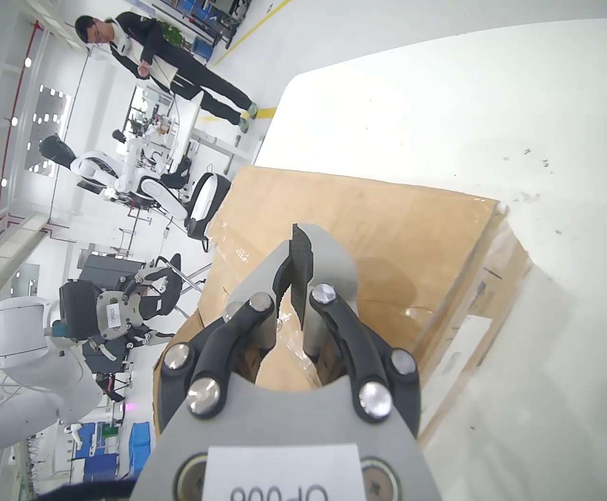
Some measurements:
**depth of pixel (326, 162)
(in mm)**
432 millimetres.

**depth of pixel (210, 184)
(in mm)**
2152 millimetres.

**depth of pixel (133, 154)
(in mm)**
1661 millimetres.

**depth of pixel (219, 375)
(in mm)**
62 millimetres.

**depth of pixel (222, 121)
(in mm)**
3276 millimetres.

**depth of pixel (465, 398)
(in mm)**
200 millimetres.

